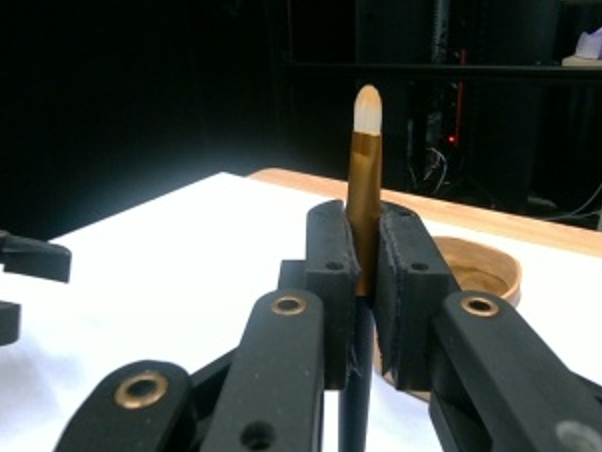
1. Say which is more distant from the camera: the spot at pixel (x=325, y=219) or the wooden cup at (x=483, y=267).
The wooden cup at (x=483, y=267).
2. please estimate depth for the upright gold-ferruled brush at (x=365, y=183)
9.8 cm.
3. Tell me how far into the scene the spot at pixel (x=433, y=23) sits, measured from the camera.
187.8 cm.
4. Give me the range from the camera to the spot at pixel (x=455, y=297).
7.4 cm.
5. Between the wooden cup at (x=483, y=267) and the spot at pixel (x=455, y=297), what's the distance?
20.3 cm.
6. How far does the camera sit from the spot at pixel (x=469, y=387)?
6.2 cm.
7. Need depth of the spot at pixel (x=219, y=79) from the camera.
147.1 cm.
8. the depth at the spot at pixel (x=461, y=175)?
199.1 cm.
